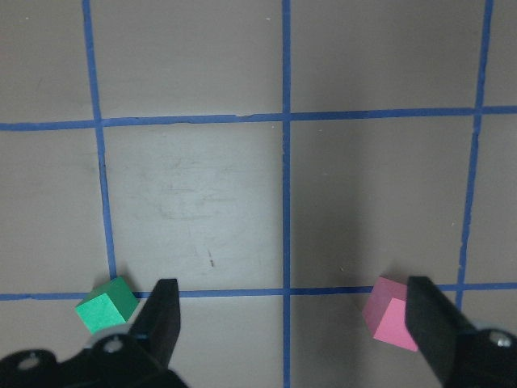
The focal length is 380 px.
**From the camera's perspective, should a hand pushing the green cube near [108, 306] sideways toward the gripper start on its right or left side?**
left

**To widen the gap between the green cube near [108, 306] and the pink cube near [384, 309] by nudging only the pink cube near [384, 309], which side of the pink cube near [384, 309] do you touch, right or left, in the camera's view?**
left

